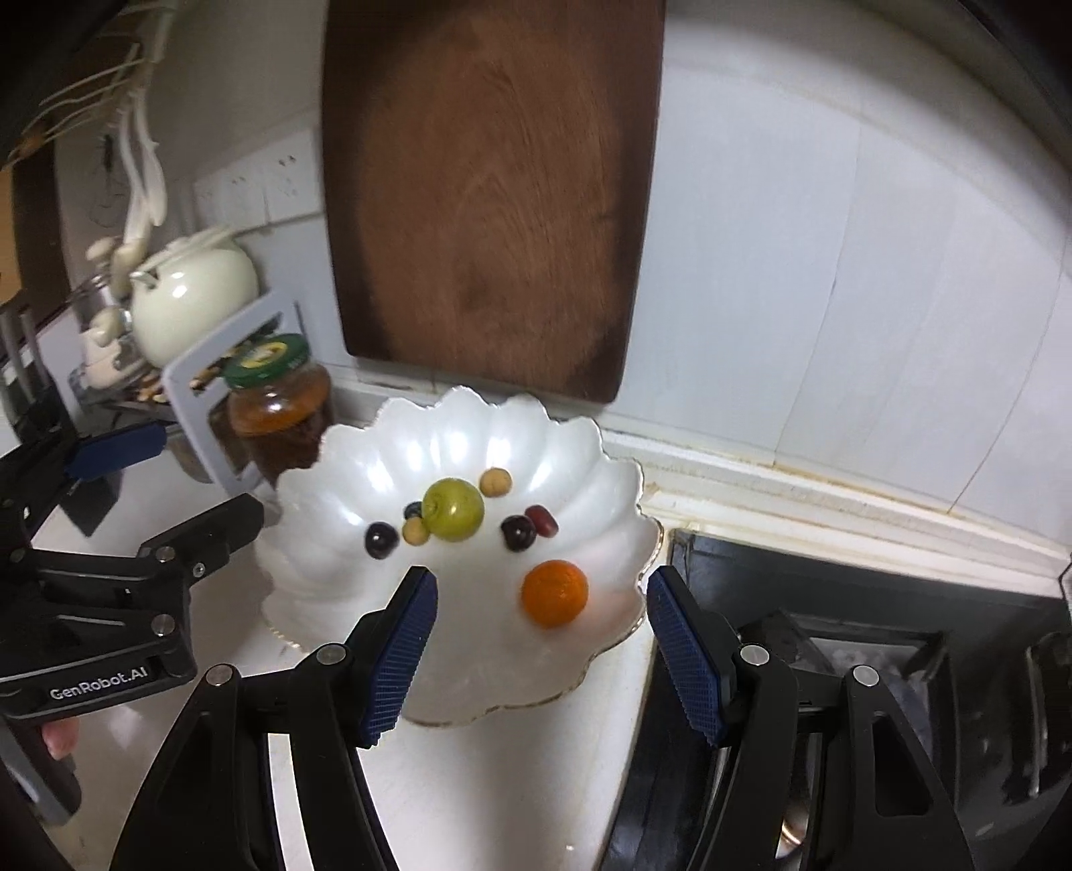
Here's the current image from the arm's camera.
Query: Looking at the picture, what's the actual width of the green fruit at [452, 506]?
Result: 47 mm
Query: Which is the closer of the two, the white scalloped bowl or the dark round fruit at [519, 530]?
Result: the white scalloped bowl
Query: How far away from the viewer does the green fruit at [452, 506] sit?
Result: 299 mm
